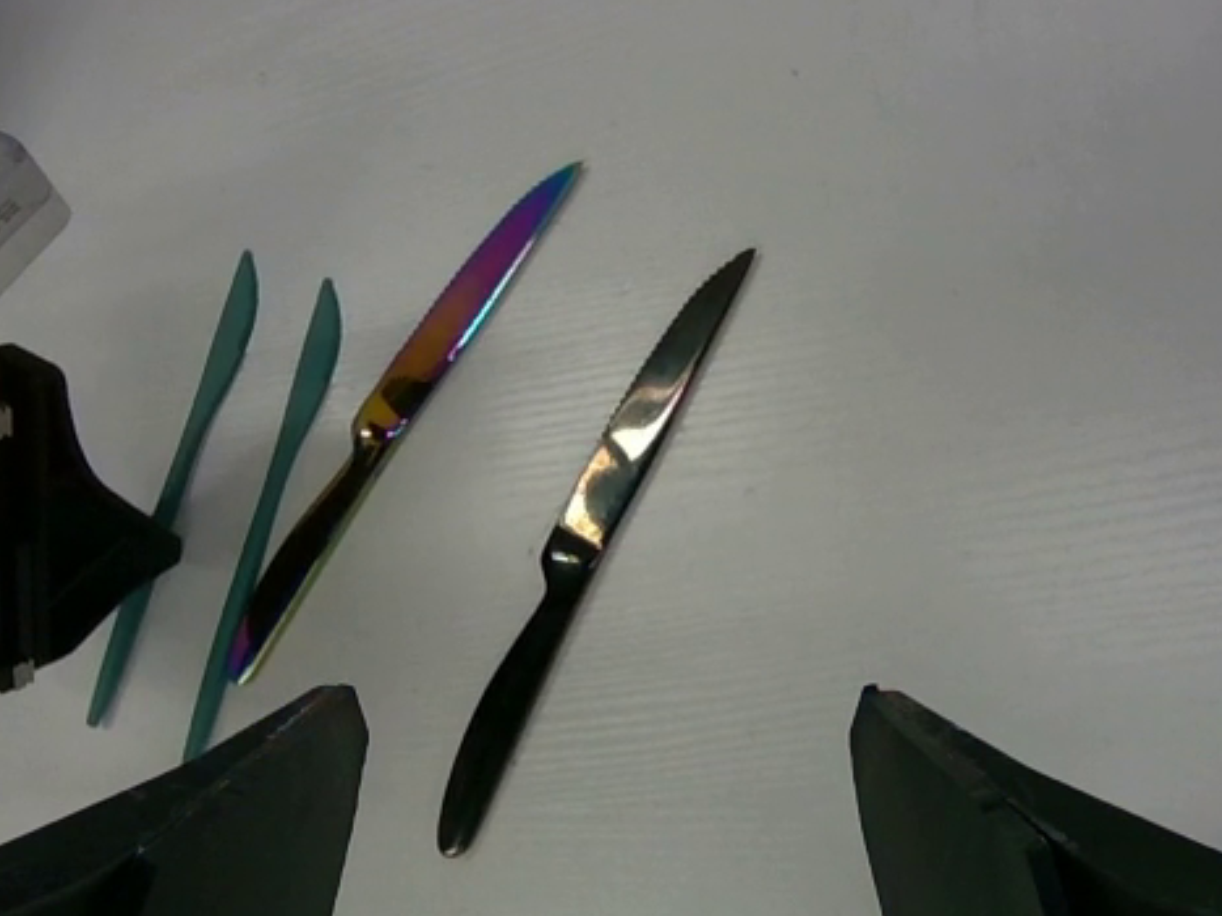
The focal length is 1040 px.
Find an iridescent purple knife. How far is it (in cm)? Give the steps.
Position in the image: (480, 283)
Opposite edges: (231, 659), (542, 181)
Size in pixels = √((542 − 231)² + (659 − 181)²) = 570 px
Real size ≈ 20.0 cm
Depth = focal length × real size ÷ size in pixels = 1040 × 20.0 ÷ 570 = 36.5 cm
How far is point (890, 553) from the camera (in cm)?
30.0
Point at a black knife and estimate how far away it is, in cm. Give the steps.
Position in the image: (624, 454)
Opposite edges: (438, 840), (712, 275)
Size in pixels = √((712 − 438)² + (840 − 275)²) = 628 px
Real size ≈ 20.2 cm
Depth = focal length × real size ÷ size in pixels = 1040 × 20.2 ÷ 628 = 33.5 cm
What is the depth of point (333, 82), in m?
0.37
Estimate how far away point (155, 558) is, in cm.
36.5
